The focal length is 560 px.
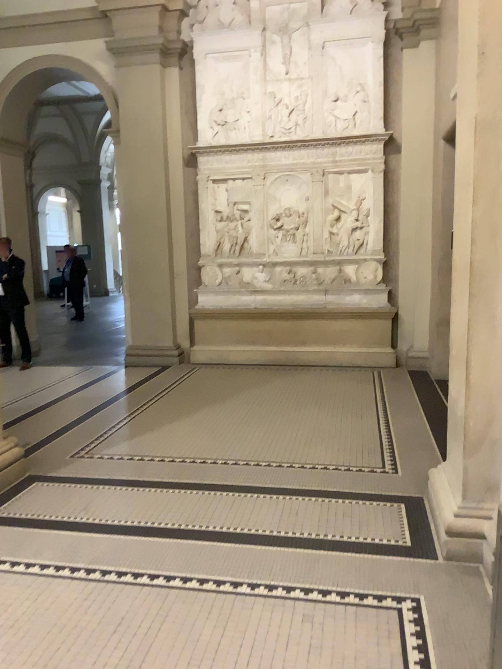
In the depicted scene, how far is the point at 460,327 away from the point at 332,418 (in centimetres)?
220

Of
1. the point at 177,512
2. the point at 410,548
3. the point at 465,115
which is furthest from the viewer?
the point at 177,512

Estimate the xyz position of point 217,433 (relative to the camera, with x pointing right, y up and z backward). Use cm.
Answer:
(-29, -83, -457)

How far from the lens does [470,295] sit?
2779mm

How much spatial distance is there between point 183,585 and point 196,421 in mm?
2383

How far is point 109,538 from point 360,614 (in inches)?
54.3

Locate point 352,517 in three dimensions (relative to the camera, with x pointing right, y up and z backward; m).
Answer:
(0.58, -1.05, -3.17)

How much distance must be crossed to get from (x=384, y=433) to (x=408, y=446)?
30 cm

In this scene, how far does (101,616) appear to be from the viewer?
2344 millimetres

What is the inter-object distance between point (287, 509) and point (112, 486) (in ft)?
3.92

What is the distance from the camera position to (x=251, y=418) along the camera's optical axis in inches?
194

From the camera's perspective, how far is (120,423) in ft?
15.9

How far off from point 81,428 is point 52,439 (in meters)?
0.32

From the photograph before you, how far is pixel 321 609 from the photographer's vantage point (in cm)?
236

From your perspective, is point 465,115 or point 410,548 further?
point 410,548

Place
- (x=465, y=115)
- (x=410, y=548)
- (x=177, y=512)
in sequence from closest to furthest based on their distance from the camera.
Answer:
(x=465, y=115) → (x=410, y=548) → (x=177, y=512)

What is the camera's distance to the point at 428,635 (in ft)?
7.19

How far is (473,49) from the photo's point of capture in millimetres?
2477

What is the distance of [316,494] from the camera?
3.48m

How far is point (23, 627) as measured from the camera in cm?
229

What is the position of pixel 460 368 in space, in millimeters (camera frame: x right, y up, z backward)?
(1076, -186, -2871)

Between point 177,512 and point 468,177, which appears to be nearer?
point 468,177
